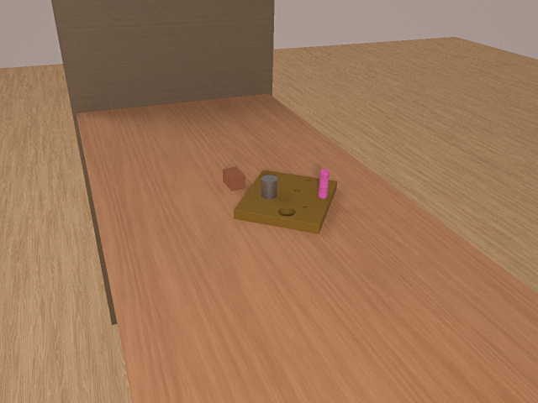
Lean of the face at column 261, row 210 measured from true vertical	89 deg
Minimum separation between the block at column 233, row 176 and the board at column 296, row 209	0.7 inches
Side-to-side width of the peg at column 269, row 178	1.1 inches
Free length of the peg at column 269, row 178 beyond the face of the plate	1.4 inches
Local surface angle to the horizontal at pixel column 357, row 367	0 deg
